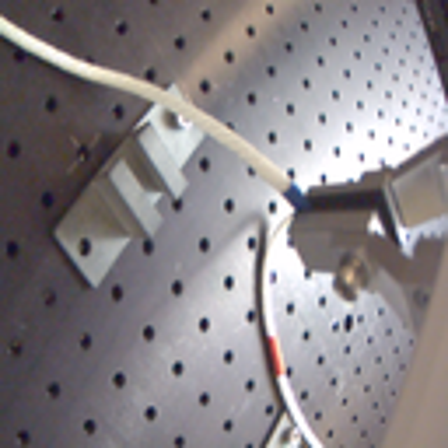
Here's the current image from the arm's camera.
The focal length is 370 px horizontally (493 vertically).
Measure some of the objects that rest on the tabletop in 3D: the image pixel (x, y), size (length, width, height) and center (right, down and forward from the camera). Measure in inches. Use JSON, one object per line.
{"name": "gray metal bracket", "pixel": [120, 201], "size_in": [3.4, 1.2, 1.1], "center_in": [-1.6, -0.6, 6.8]}

